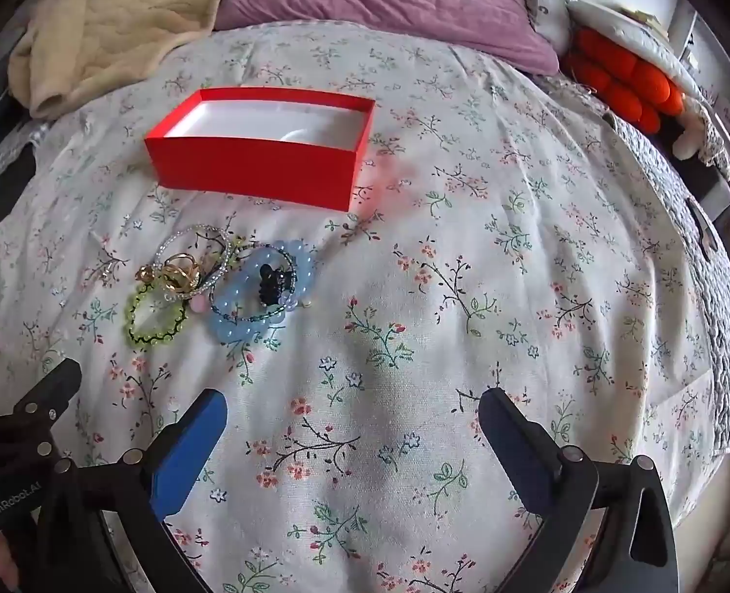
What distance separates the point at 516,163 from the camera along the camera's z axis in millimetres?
281

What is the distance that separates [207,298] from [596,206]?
0.404 m

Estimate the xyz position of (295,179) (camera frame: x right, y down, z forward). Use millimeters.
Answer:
(-50, -85, 201)

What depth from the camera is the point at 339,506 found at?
0.128m

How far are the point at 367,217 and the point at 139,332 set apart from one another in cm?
18.3

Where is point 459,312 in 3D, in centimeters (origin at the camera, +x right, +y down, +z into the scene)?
(6.2, 1.0, 19.0)

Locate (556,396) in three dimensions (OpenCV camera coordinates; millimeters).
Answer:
(130, 66, 164)

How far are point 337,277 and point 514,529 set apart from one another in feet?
0.651

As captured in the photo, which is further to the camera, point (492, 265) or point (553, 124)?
point (553, 124)

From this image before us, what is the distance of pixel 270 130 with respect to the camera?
0.213 meters

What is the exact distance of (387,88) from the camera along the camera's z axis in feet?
1.056

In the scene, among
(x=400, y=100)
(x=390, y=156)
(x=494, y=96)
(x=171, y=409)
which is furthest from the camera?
(x=494, y=96)

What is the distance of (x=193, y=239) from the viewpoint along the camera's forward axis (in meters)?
0.195

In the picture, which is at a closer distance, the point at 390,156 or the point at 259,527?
the point at 259,527

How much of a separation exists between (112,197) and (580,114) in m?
0.669

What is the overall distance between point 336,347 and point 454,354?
0.071m

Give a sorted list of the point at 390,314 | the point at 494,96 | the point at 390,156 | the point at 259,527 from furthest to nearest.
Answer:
the point at 494,96 → the point at 390,156 → the point at 390,314 → the point at 259,527

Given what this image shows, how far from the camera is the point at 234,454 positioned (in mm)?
133

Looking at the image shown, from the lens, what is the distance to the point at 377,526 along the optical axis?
123 mm

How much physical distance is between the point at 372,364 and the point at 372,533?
0.318 ft

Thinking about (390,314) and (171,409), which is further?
(390,314)

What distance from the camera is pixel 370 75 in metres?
0.325

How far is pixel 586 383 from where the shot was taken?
0.170m
